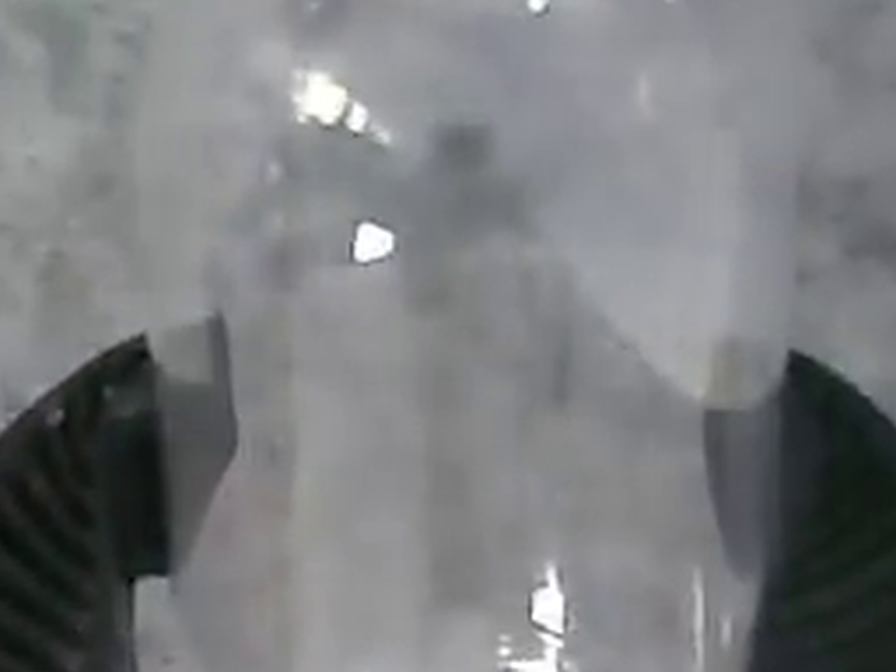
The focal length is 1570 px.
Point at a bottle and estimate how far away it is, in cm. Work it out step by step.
Position in the image: (470, 120)
Opposite edges: (155, 281), (789, 281)
Size in pixels = 789 − 155 = 634 px
True size ≈ 4.9 cm
Depth = focal length × true size ÷ size in pixels = 1570 × 4.9 ÷ 634 = 12.1 cm
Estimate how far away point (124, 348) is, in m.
0.124
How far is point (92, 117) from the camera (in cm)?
12.2
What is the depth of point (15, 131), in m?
0.122
